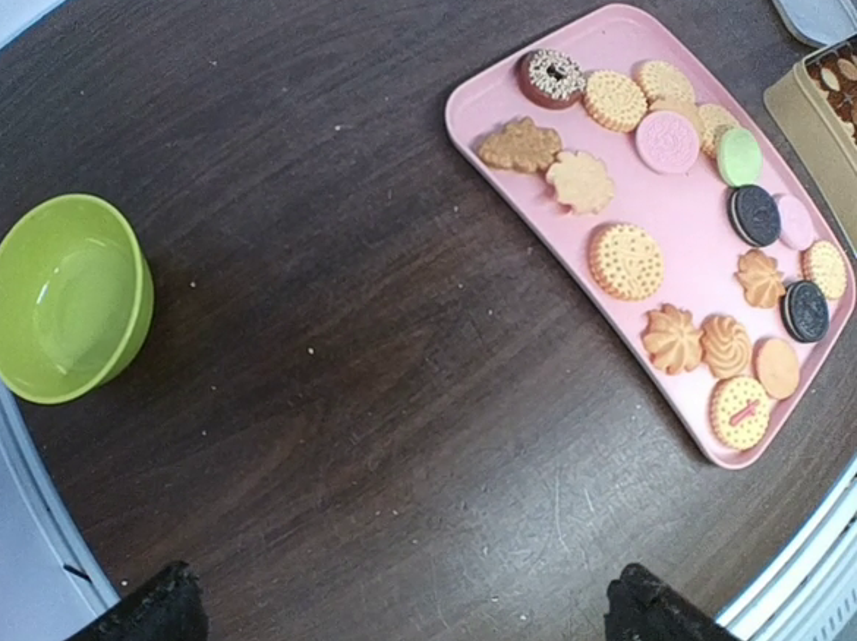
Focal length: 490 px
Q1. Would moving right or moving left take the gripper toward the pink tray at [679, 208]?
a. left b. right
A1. b

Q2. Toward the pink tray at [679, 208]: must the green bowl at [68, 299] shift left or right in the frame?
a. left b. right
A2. b

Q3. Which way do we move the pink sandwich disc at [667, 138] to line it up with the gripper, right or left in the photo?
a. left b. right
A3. a

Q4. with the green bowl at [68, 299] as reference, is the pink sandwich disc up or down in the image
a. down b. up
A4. b

